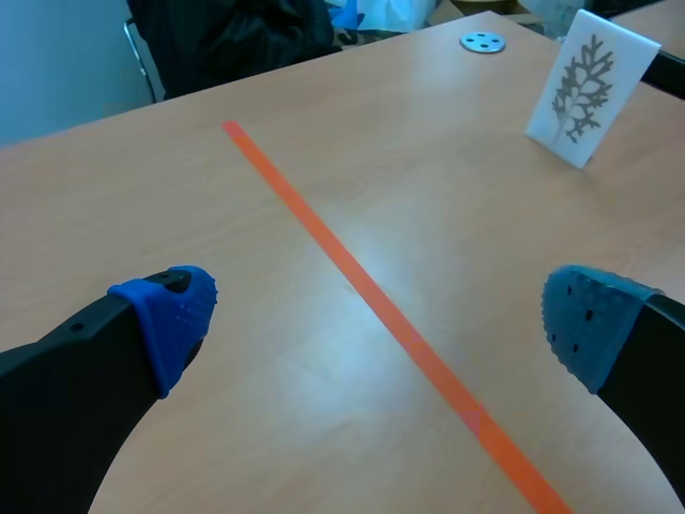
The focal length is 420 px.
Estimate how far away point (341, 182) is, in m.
0.463
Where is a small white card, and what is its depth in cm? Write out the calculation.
Pixel: (603, 61)
Endpoints: (550, 71), (622, 107)
Size in pixels = sqrt((622 - 550)**2 + (107 - 71)**2) = 80 px
Actual size ~ 9.0 cm
Distance from the camera = focal length * actual size / size in pixels = 420 * 9.0 / 80 = 47.2 cm
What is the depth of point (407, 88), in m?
0.576
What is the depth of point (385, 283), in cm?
38.4
